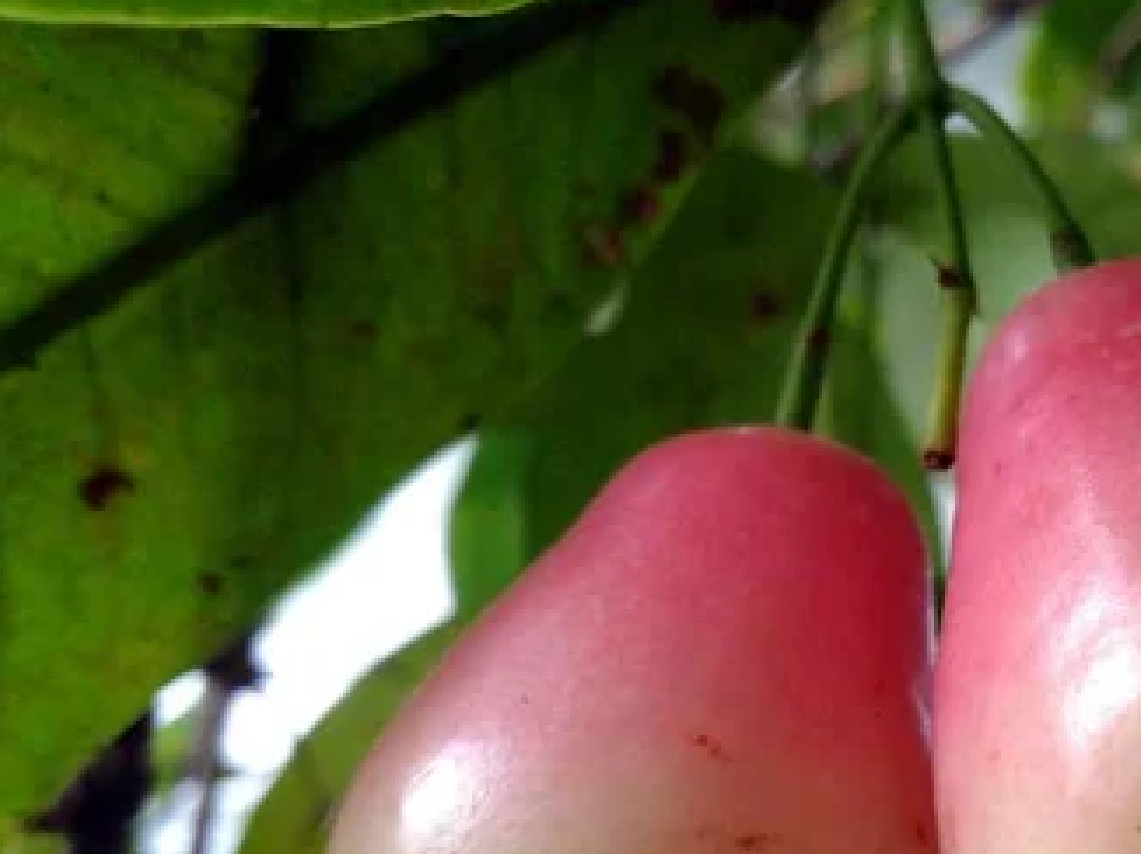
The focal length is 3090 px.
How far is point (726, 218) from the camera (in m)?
0.28
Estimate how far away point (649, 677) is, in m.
0.20
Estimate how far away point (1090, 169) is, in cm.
31.1
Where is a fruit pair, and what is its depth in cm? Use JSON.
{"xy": [1111, 789], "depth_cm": 18.3}
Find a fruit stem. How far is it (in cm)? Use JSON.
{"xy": [831, 274], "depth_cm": 23.8}
